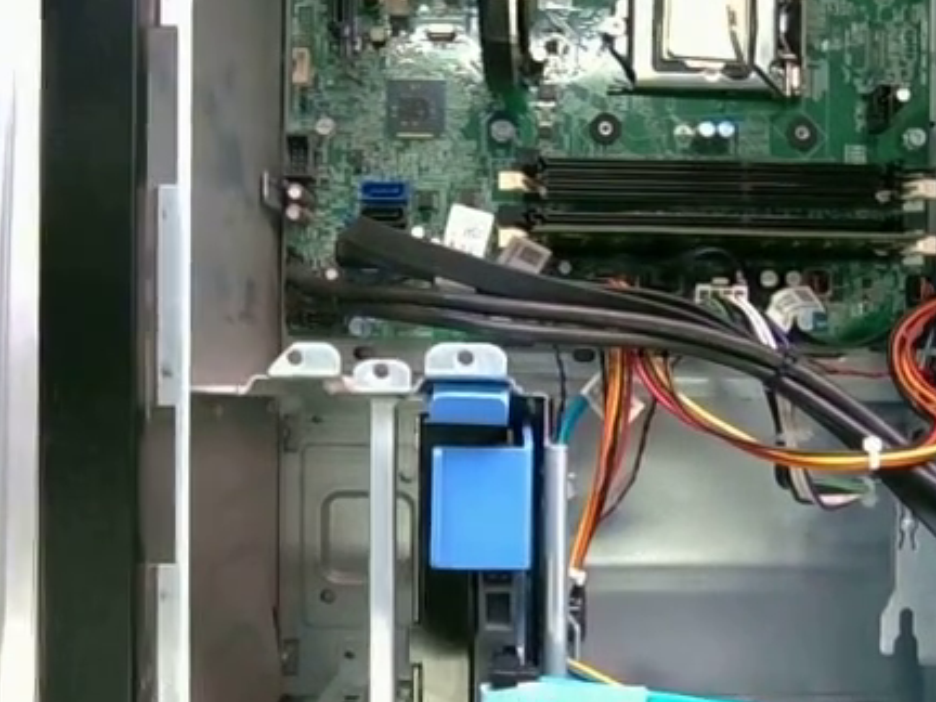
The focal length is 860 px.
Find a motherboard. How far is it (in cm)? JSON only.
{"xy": [661, 85], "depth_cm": 32.4}
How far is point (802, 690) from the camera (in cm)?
34.7
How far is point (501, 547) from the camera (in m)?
0.185
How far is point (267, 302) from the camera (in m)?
0.307
